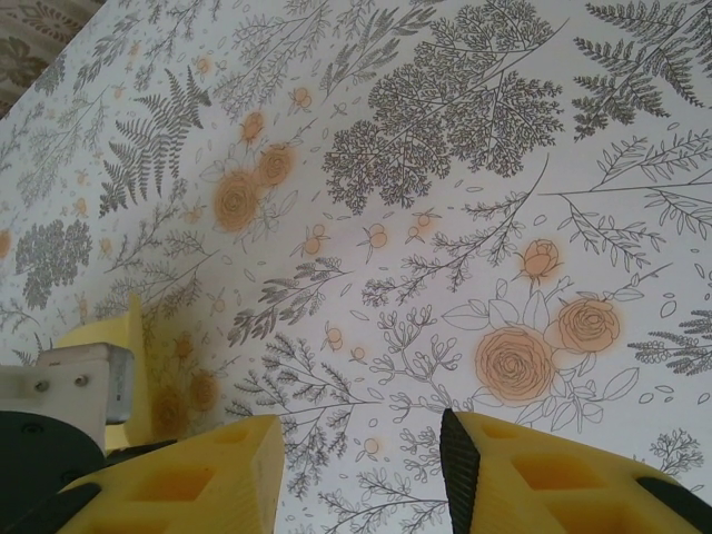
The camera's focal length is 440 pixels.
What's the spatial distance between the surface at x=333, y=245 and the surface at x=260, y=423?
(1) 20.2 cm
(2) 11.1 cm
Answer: 1
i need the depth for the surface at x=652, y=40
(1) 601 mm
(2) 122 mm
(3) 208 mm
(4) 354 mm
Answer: 3
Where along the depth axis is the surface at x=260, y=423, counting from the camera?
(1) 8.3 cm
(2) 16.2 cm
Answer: 1
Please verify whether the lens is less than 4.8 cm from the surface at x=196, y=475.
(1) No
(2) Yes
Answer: 1
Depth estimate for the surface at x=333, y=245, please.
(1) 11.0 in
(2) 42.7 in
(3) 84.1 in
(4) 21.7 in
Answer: 1
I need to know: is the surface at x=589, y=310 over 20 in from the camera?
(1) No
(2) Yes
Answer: 1
